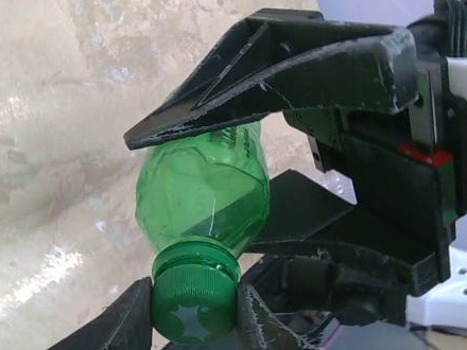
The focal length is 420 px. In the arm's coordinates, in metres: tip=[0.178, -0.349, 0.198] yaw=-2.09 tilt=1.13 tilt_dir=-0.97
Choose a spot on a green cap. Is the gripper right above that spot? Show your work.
Green cap: at (193, 304)
Where the gripper would land: (16, 277)
Gap right in the image ~ -0.011 m (measured in the arm's xy plane; from this camera angle, the point appears right of the landing spot)
Gap up in the image ~ -0.004 m
Image right, in the arm's axes = (cos(yaw), sin(yaw)) = (cos(-2.09), sin(-2.09)) = (-0.496, -0.868)
Image up, in the arm's axes = (-sin(yaw), cos(yaw)) = (0.868, -0.496)
Move = gap right * image right + gap up * image up = -0.011 * (-0.496, -0.868) + (-0.004) * (0.868, -0.496) = (0.002, 0.012) m
Goal = tip + move = (0.178, -0.349) + (0.002, 0.012) = (0.180, -0.337) m
Length of the move = sqrt(0.002**2 + 0.012**2) = 0.012 m
Lined up (within 0.02 m)? 0.012 < 0.02, so yes
